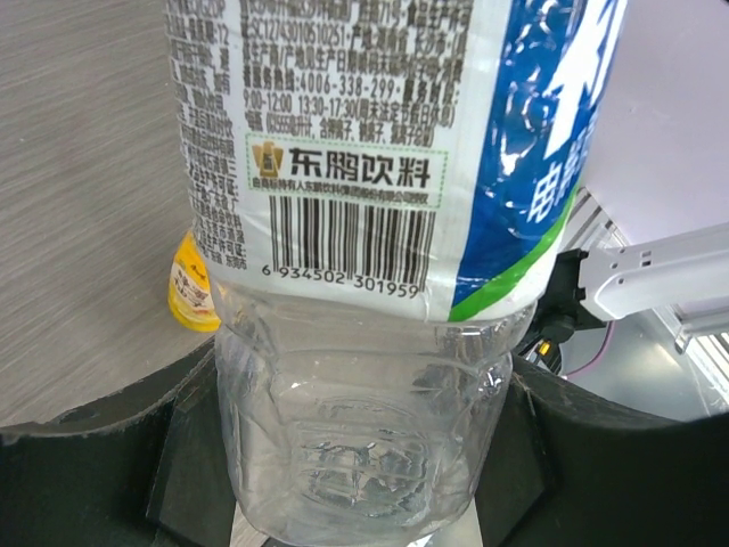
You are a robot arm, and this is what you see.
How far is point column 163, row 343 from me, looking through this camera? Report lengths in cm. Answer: About 41.9 centimeters.
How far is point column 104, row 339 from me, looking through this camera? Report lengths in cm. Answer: About 40.0 centimeters.
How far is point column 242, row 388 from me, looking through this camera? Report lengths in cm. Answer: About 9.3 centimeters.
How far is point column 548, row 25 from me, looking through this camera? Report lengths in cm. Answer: About 5.4 centimeters.
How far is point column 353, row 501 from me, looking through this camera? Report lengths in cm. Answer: About 10.5 centimeters.
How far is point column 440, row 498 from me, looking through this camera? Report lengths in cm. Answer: About 10.3 centimeters.
